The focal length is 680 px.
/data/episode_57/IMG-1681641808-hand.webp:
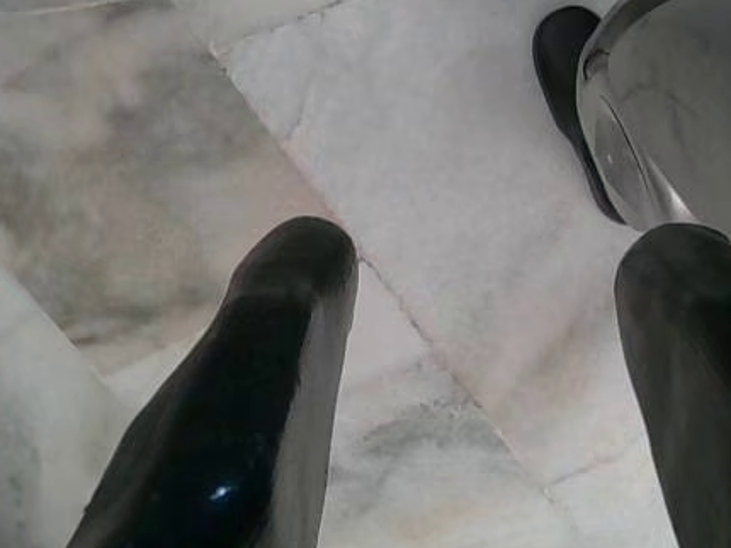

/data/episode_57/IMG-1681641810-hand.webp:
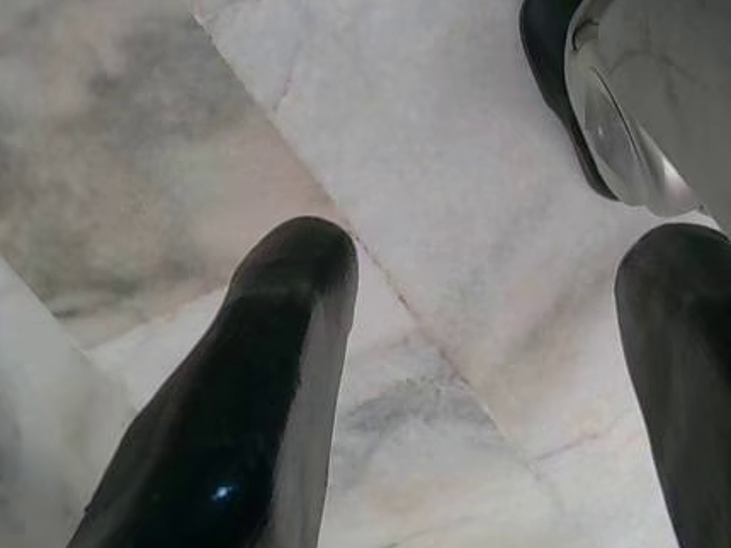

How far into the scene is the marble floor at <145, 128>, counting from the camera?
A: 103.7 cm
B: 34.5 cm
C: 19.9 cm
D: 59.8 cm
D
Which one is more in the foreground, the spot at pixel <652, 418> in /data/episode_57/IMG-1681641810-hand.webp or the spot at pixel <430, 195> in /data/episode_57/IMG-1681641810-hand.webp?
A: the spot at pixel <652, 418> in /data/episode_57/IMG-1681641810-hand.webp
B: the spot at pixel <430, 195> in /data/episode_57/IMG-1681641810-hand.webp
A
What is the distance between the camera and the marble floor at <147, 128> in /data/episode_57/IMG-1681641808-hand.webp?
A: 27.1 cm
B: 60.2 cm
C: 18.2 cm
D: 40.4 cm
B
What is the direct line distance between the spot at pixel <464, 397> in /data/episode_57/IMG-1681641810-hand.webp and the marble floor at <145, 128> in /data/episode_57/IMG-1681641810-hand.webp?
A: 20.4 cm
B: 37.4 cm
B
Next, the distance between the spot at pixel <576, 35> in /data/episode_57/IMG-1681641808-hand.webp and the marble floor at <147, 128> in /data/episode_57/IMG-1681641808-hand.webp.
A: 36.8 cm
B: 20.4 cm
A
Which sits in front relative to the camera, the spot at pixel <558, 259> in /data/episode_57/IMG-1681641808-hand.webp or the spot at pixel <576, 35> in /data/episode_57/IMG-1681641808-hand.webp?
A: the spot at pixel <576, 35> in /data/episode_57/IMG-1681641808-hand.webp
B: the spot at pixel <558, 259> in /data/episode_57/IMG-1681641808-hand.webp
A
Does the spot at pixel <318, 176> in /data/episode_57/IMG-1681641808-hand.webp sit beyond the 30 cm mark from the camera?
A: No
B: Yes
B
